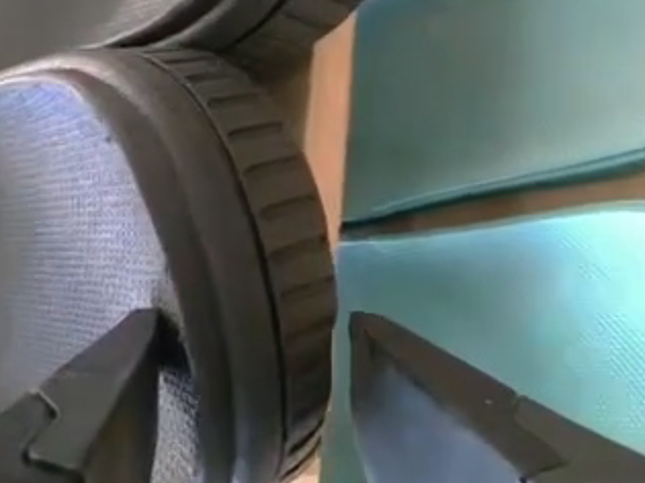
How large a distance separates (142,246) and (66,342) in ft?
0.112

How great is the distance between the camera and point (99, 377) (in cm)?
7.5

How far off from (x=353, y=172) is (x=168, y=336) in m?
0.170

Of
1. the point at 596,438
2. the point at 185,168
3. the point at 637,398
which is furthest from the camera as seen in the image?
the point at 637,398

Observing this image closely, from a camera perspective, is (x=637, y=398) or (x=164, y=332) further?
(x=637, y=398)

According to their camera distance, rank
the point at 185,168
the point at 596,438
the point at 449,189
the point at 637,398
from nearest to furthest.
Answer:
the point at 596,438, the point at 185,168, the point at 637,398, the point at 449,189

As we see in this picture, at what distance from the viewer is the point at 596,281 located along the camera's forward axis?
203mm

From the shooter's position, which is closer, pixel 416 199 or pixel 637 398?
pixel 637 398

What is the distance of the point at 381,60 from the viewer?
10.17 inches

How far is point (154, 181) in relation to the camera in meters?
0.097

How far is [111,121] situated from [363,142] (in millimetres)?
168

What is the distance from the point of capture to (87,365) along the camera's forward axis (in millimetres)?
78

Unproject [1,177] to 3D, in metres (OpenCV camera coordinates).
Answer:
(-0.064, -0.013, 0.123)

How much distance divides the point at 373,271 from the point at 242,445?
6.07 inches

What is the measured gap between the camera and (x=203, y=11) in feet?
0.382

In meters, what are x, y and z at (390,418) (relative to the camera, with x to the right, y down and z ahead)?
(0.008, 0.023, 0.090)

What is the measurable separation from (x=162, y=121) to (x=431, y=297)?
15.4 centimetres

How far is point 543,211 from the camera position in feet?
0.746

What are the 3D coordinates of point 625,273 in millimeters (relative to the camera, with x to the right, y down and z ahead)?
(81, 9, 198)

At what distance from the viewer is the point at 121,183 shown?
0.325 feet

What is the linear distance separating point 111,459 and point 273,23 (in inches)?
3.20

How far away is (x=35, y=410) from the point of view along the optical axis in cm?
6.5

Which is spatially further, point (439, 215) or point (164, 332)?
point (439, 215)
